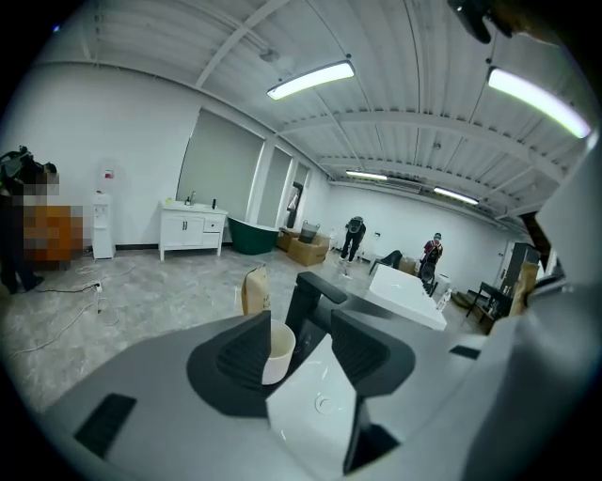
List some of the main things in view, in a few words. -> Gripper, white sink cabinet, green bathtub, cardboard boxes, people, water dispenser
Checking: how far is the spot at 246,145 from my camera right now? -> 2.54 metres
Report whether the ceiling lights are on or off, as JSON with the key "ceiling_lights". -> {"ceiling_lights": "on"}
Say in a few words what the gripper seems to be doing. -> Gripping a pale cup-like object
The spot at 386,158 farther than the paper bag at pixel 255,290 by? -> 2.59 metres
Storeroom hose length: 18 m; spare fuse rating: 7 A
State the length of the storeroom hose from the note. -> 18 m
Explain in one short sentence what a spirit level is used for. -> A spirit level is used to check whether a surface is horizontal or vertical.
